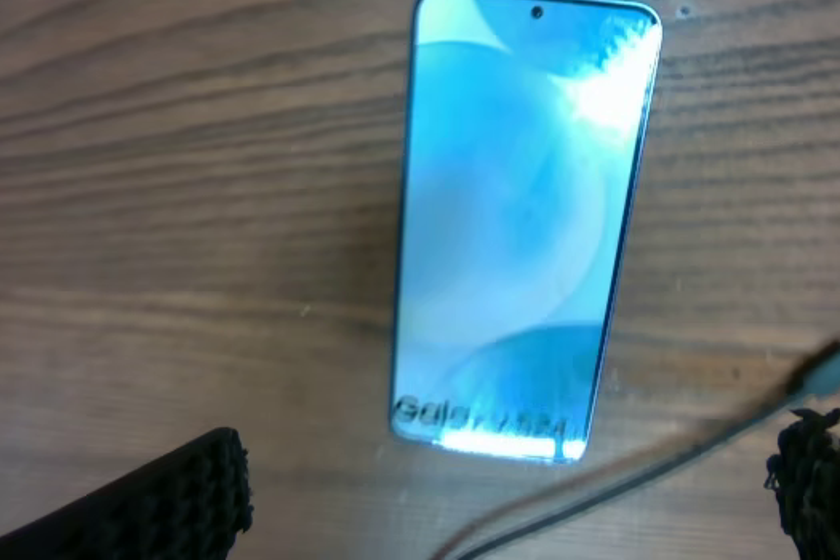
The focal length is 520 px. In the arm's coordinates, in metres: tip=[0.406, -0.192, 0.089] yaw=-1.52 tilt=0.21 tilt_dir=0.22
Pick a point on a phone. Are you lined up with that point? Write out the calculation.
Phone: at (533, 63)
Spot straight below the gripper: (503, 307)
Error right in the image ≈ 0.008 m
Error up in the image ≈ 0.079 m
Image right, in the arm's axes = (cos(yaw), sin(yaw)) = (cos(-1.52), sin(-1.52)) = (0.051, -0.999)
Image up, in the arm's axes = (-sin(yaw), cos(yaw)) = (0.999, 0.051)
Move = error right × image right + error up × image up = 0.008 × (0.051, -0.999) + 0.079 × (0.999, 0.051) = (0.079, -0.004) m
Goal = tip + move = (0.406, -0.192) + (0.079, -0.004) = (0.485, -0.196) m
Distance to move = √(0.079² + (-0.004)²) = 0.079 m
Lined up (within 0.02 m)? 0.079 ≥ 0.02, so no
